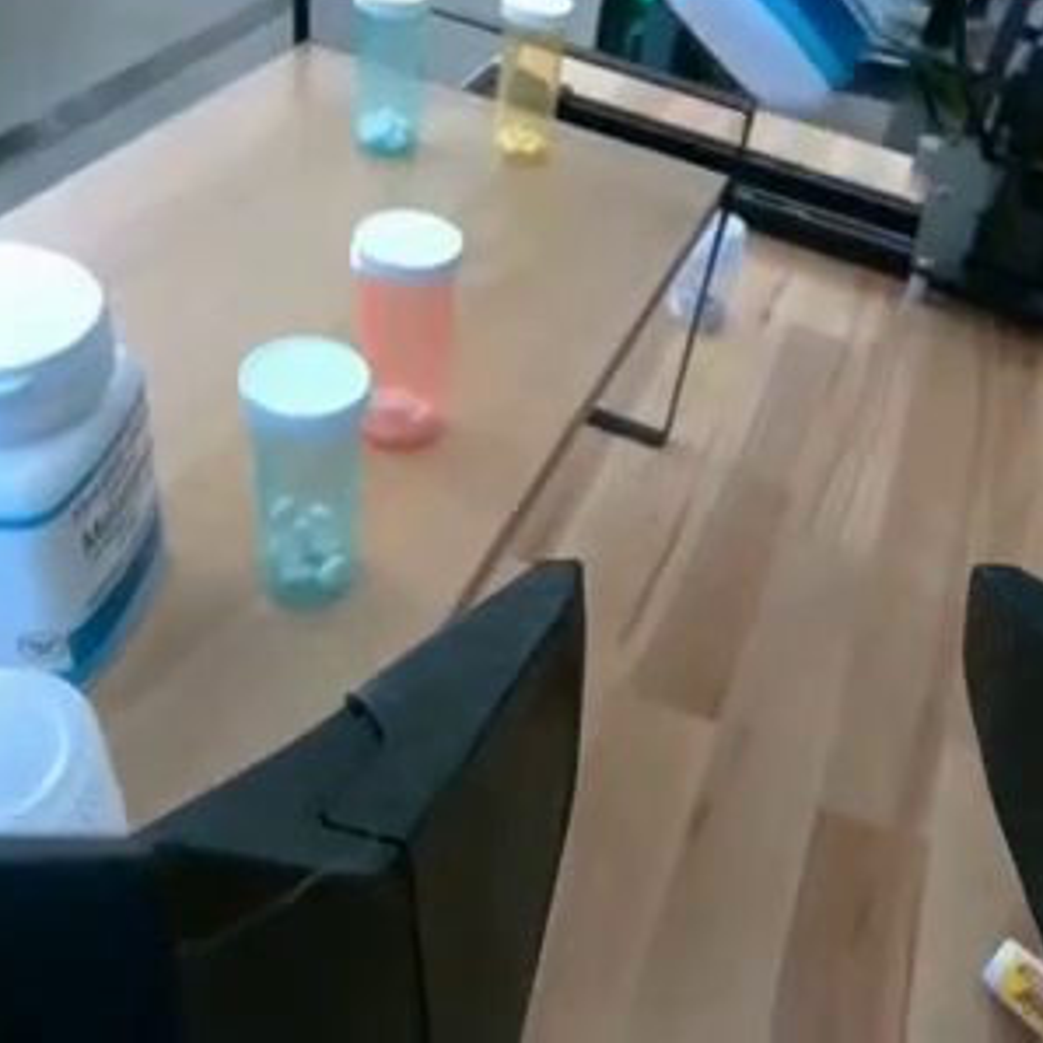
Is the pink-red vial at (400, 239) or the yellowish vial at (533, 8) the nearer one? pink-red vial
